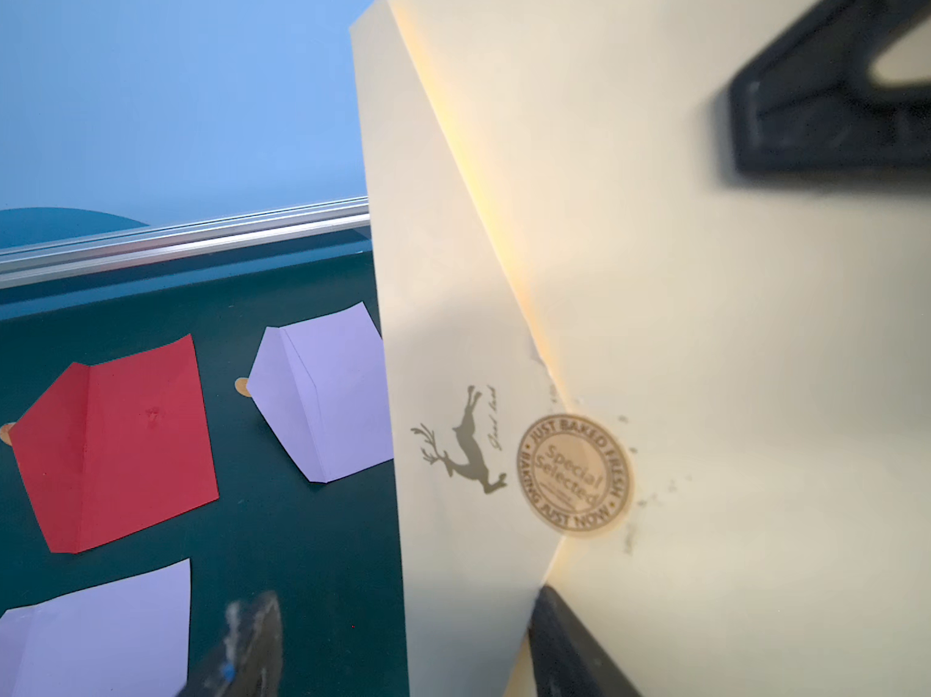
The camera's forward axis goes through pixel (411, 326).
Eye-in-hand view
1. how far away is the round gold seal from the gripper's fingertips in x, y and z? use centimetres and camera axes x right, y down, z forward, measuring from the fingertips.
(3.4, -3.1, -1.0)
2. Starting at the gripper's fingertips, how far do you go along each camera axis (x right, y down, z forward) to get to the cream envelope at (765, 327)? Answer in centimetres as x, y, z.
(6.2, -5.7, -2.4)
